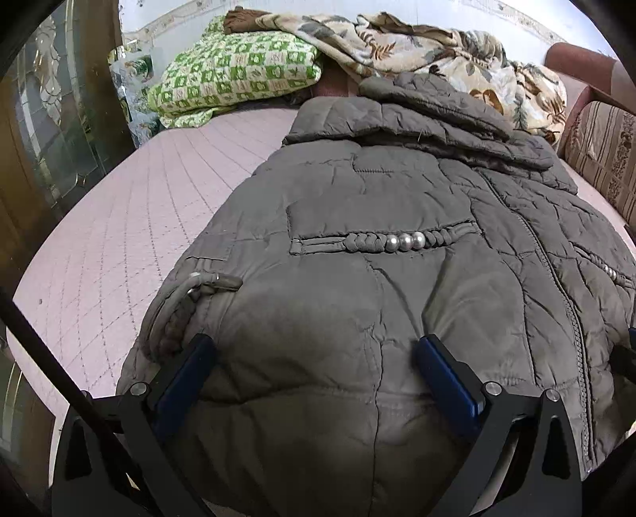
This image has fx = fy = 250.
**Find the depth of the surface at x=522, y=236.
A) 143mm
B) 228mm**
A

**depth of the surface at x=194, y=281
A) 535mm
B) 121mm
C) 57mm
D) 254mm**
B

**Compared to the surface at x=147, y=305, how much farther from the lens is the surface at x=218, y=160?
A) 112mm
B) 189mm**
B

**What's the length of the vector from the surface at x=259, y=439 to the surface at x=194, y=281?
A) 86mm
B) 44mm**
A

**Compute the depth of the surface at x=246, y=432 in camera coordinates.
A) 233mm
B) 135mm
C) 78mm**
C

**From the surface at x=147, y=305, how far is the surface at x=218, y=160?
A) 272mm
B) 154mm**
A

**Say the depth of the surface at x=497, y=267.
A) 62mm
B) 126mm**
B

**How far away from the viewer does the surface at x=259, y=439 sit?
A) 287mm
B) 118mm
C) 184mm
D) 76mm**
D

